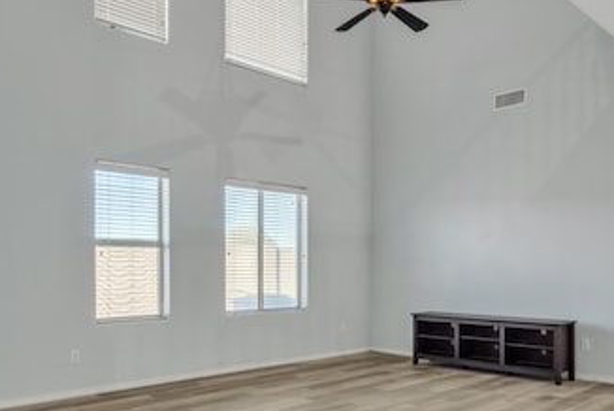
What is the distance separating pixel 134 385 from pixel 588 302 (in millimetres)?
5066

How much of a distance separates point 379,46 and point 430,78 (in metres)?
1.14

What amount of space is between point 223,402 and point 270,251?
259 cm

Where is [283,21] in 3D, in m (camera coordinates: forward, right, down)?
(7.93, -0.30, -2.35)

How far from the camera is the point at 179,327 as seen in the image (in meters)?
6.36

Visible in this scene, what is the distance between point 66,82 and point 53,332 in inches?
94.2

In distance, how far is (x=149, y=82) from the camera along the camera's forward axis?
6.40 metres

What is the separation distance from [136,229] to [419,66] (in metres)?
4.58

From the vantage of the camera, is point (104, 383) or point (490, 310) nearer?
point (104, 383)

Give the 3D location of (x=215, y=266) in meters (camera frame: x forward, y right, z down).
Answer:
(6.77, -1.06, 0.74)

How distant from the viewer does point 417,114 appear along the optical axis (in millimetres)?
8342

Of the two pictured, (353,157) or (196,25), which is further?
(353,157)

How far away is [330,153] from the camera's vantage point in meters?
8.27

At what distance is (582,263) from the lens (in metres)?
6.46

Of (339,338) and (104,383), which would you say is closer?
(104,383)

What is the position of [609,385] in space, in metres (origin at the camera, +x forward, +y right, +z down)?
(5.96, 3.26, 1.94)

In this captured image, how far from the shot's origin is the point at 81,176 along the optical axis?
5.80 metres

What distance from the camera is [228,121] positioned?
7.06m

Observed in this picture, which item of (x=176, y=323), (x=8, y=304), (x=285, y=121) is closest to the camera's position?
(x=8, y=304)

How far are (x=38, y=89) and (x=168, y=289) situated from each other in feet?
7.56

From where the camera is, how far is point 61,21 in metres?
5.82

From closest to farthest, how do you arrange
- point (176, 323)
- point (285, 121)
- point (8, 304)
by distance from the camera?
1. point (8, 304)
2. point (176, 323)
3. point (285, 121)

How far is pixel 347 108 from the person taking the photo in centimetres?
859
